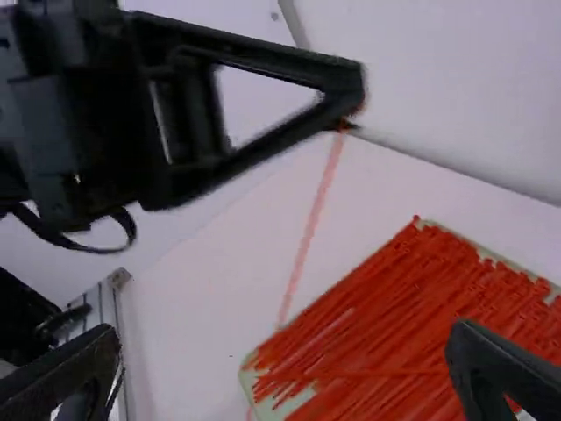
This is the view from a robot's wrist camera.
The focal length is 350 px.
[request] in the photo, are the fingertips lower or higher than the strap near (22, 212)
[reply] Lower
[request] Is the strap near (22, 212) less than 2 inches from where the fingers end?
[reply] No
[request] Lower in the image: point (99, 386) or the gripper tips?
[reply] Point (99, 386)
